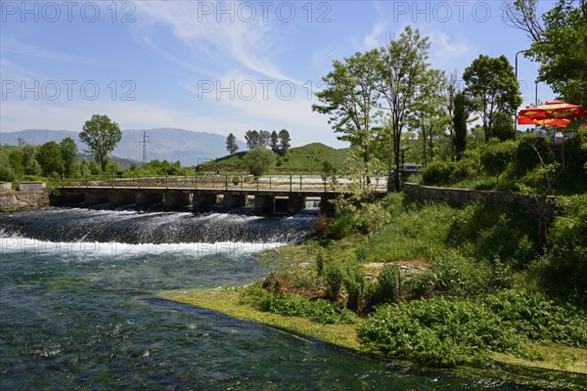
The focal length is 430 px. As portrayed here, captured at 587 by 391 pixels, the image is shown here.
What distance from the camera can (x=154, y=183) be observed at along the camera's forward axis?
40000mm

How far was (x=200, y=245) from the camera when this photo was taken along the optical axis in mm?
24062

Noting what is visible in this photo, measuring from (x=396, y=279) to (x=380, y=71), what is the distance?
18.5 m

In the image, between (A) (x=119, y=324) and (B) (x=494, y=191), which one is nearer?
(A) (x=119, y=324)

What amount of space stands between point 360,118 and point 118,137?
175 ft

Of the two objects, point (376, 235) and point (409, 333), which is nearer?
point (409, 333)

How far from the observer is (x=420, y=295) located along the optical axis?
39.6 feet

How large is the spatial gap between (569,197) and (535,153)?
5.40 metres

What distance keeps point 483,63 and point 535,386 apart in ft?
92.4

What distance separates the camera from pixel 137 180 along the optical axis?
41031mm

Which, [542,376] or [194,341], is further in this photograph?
[194,341]

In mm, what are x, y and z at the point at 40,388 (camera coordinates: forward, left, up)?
(8281, 4920, -3759)

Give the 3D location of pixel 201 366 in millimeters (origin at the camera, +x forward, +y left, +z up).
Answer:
(9125, 1982, -3660)

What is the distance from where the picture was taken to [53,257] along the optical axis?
21016 mm

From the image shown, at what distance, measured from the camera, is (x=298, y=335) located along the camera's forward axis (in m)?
10.7

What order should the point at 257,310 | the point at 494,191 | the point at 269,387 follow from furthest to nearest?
1. the point at 494,191
2. the point at 257,310
3. the point at 269,387

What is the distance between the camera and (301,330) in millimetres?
10961

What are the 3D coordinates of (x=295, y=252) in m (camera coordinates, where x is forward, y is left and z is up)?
(21.36, -0.12, -2.87)

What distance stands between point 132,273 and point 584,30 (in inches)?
679

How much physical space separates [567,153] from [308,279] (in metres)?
11.4

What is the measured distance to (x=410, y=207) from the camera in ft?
73.4

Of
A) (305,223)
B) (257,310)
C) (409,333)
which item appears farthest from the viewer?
(305,223)

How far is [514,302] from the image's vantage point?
10922 mm
